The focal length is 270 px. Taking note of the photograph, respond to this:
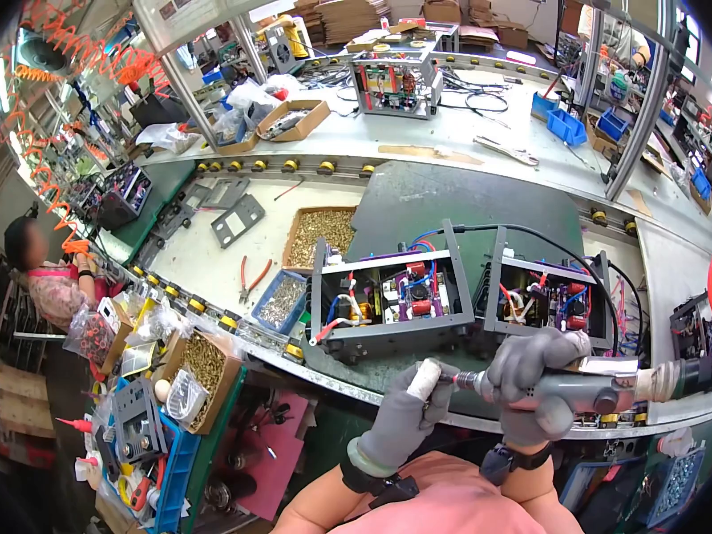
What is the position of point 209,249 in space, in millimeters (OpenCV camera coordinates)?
(-507, -60, 846)

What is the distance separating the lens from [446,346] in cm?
45.8

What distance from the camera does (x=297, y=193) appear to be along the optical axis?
2.866 feet

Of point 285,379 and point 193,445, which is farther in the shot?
point 285,379

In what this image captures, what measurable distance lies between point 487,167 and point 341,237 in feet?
1.502

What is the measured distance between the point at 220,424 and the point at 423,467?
16.75 inches

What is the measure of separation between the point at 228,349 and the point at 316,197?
1.742ft

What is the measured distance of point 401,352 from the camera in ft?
1.537

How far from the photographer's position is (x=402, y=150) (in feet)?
2.530

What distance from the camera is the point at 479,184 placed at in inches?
25.44

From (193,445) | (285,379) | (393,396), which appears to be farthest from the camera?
(285,379)

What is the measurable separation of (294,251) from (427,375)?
54.2 centimetres

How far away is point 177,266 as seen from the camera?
2.783ft

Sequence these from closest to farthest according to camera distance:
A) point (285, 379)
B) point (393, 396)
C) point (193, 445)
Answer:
1. point (393, 396)
2. point (193, 445)
3. point (285, 379)

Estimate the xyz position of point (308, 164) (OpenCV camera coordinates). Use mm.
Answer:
(-160, -347, 871)

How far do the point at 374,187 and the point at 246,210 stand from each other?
18.71 inches

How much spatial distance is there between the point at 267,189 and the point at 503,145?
0.807 meters

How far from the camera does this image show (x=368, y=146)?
0.813 m

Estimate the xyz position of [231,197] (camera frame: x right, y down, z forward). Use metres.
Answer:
(-0.473, -0.261, 0.938)

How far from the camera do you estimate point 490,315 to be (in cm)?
33.8

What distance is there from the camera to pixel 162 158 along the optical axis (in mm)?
1186

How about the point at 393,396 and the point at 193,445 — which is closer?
the point at 393,396
